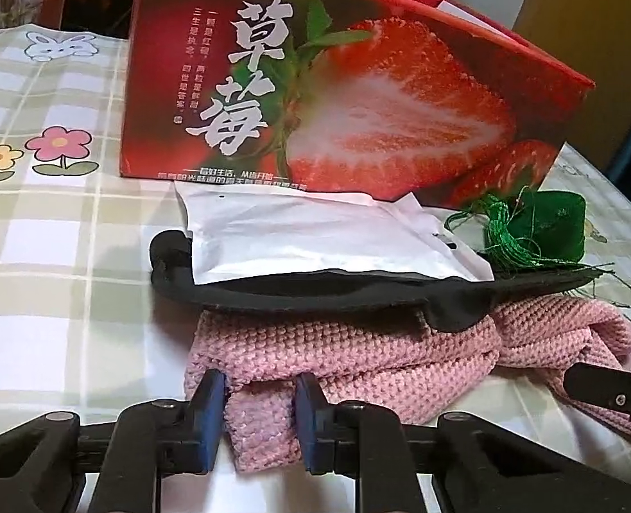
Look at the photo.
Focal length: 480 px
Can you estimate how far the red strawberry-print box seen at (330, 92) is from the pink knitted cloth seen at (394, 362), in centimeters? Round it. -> Estimated: 15 cm.
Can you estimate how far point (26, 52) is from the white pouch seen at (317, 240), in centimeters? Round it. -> Estimated: 34 cm.
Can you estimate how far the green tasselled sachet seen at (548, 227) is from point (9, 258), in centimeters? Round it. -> Estimated: 29 cm.
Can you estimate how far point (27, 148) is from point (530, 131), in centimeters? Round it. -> Estimated: 33 cm.
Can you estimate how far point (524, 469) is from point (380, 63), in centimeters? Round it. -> Estimated: 22 cm.
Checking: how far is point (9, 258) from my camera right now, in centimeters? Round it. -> 18 cm or so.
